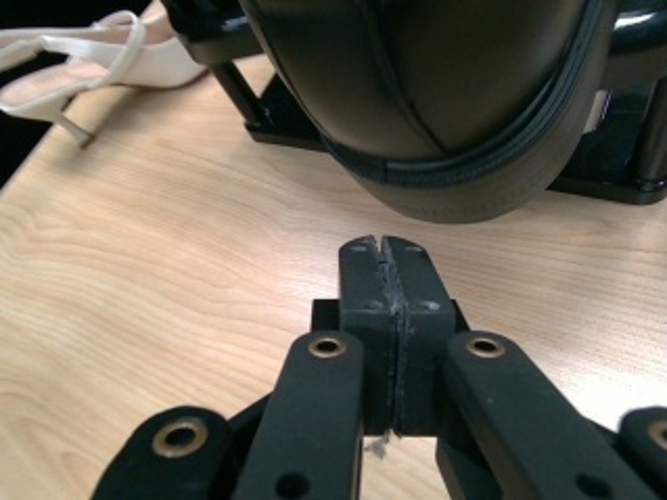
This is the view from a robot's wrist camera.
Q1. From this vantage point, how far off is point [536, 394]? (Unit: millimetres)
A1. 61 mm

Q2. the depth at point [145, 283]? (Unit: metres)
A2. 0.32 m

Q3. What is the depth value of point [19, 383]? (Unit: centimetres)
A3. 31 cm

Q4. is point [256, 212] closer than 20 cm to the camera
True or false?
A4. false

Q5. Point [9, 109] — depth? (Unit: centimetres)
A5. 37 cm

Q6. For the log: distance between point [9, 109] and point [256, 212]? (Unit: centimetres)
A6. 23 cm

